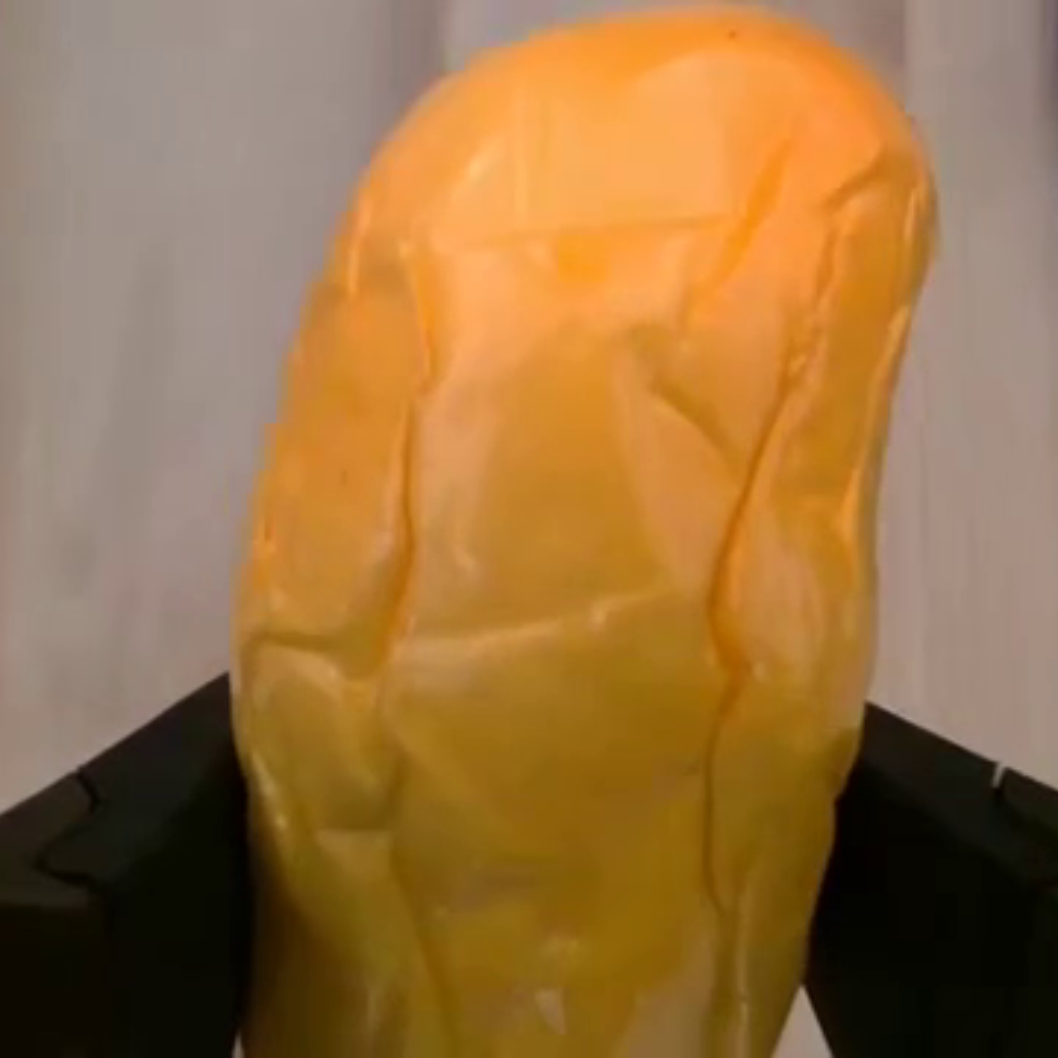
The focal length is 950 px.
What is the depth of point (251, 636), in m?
0.08
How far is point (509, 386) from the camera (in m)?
0.07
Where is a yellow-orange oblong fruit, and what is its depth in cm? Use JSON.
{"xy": [556, 615], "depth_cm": 6.8}
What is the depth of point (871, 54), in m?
0.28
